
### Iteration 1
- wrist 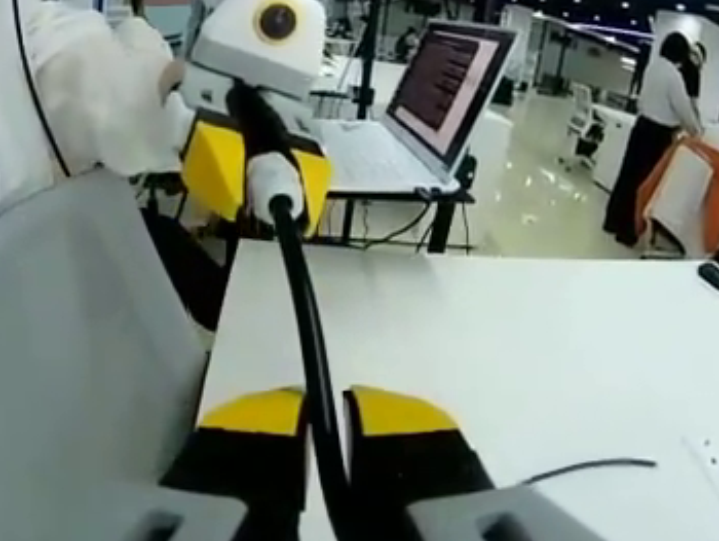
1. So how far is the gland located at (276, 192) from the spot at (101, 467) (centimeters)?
28.0
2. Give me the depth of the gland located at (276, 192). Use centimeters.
16.7
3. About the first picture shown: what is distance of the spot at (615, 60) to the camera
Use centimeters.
436.6
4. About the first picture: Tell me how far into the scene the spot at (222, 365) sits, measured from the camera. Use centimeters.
45.9

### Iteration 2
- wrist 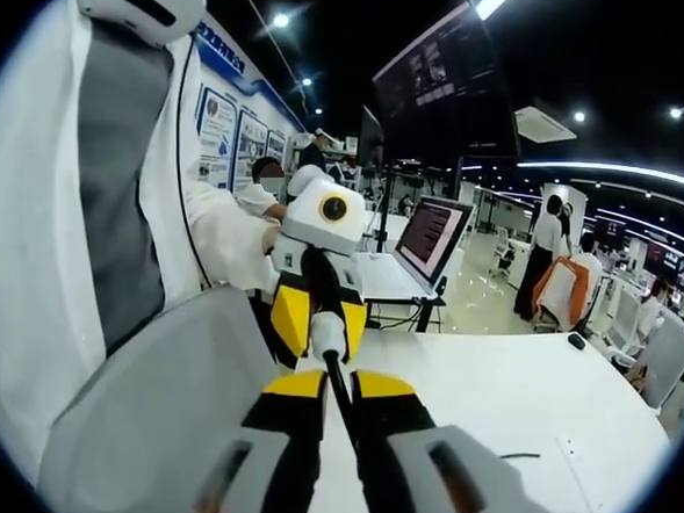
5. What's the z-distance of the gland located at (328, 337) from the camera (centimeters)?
14.3
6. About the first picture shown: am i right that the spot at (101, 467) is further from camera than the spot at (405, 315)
No
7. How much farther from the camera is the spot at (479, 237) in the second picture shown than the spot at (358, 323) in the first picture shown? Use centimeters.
427.0

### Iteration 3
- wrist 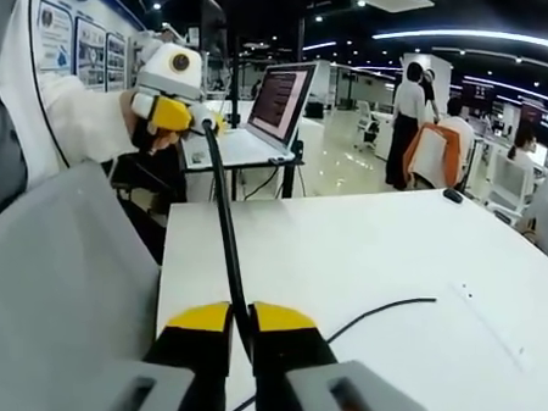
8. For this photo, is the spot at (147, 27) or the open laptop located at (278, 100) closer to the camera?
open laptop located at (278, 100)
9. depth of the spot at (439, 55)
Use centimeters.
459.1
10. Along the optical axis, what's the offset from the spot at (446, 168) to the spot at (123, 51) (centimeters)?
69.5
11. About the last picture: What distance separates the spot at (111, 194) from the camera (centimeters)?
35.2
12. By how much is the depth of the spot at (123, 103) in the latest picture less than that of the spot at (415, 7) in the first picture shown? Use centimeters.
366.3
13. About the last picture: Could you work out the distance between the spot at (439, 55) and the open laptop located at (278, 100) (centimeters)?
662.8
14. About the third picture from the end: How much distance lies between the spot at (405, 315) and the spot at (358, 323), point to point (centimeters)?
7.0
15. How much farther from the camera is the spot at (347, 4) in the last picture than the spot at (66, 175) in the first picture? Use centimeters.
7.7
